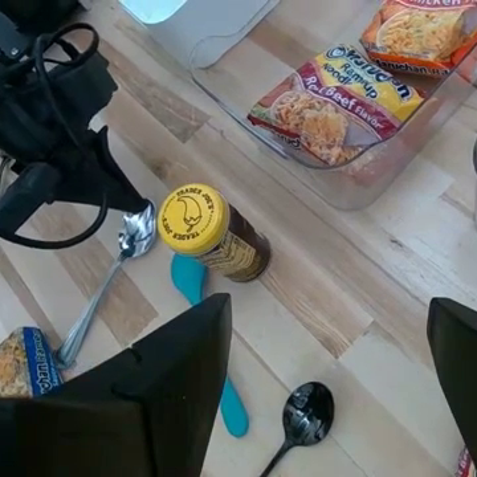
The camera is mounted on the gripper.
Relative to the jaws and in their own frame, the handle at (86, 325) is 20.9 cm left, 16.6 cm down and 26.3 cm forward.
The side-to-side move that centers the gripper on the spoon at (138, 232) is 16.0 cm left.
Moving straight along its axis, the tool tip reaches the level of the spoon at (138, 232) after 29.8 cm.
